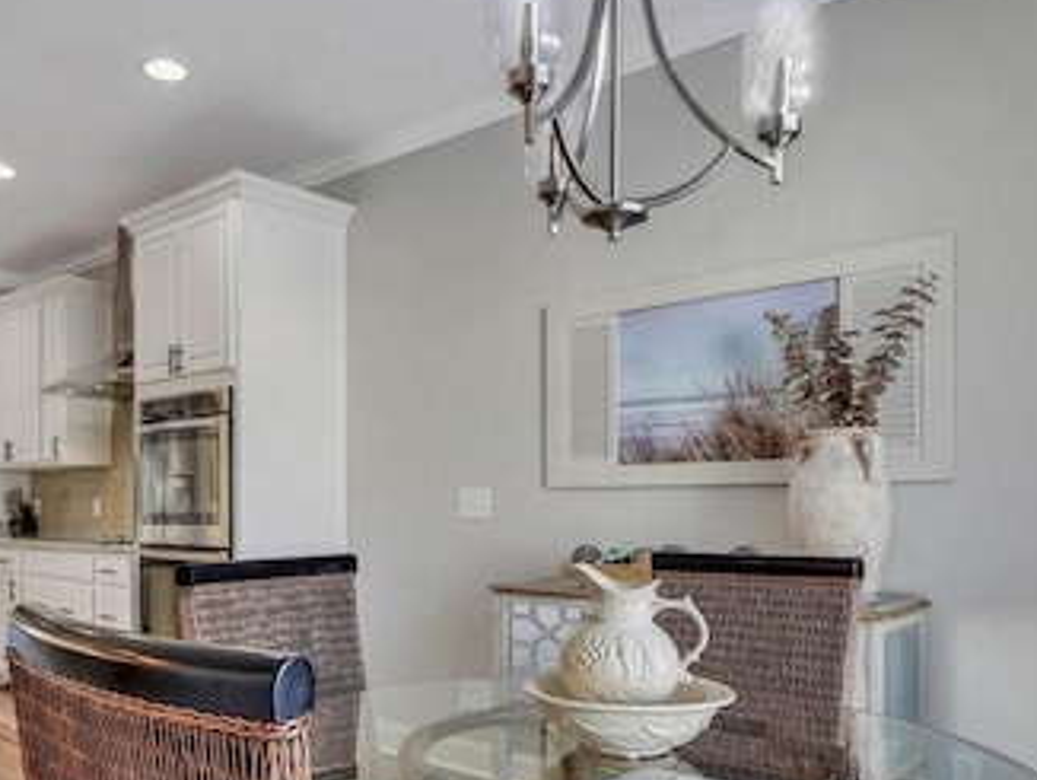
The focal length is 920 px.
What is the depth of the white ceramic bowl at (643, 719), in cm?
142.0
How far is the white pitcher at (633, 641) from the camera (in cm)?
143.7
